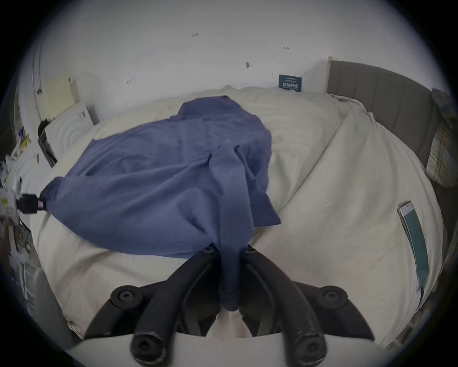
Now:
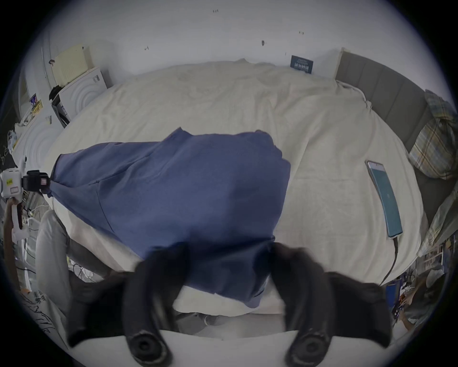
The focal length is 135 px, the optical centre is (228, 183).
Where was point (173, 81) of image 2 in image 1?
[147, 121]
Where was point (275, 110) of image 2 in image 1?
[281, 158]
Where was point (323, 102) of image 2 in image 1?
[333, 129]
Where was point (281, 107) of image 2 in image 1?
[287, 151]
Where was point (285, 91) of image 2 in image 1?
[285, 122]
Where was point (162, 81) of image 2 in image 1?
[137, 121]
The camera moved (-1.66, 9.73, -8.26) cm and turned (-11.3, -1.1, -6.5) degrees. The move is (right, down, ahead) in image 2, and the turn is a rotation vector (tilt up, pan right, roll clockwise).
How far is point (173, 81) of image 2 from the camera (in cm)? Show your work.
In image 1: (147, 121)
Lens distortion: too large to triangulate
Estimated depth ≈ 40.6 cm
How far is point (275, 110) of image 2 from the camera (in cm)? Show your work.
In image 1: (281, 158)
Lens distortion: too large to triangulate
Estimated depth ≈ 25.5 cm
